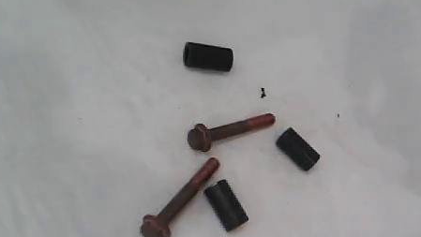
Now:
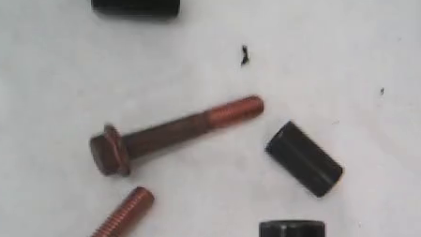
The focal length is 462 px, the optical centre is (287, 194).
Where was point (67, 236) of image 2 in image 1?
[173, 179]
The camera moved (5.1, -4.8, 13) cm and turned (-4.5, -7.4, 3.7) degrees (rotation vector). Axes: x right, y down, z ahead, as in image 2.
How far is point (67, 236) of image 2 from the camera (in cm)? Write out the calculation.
Match in image 1: (173, 179)
Lens distortion: small
Without the rotation = (173, 179) rotated by (4.5, 7.4, -3.7) degrees = (232, 149)
Disparity in x = 232 - 67 = 165 px
Pixels from centre = 232 - 287 = -55 px
Depth = (focal length * move right - pixels from centre * move ahead) / disparity = (462 * 5.1 - (-55) * 13) / 165 = (2356.2 - (-715)) / 165 = 3071.2 / 165 = 18.6 cm
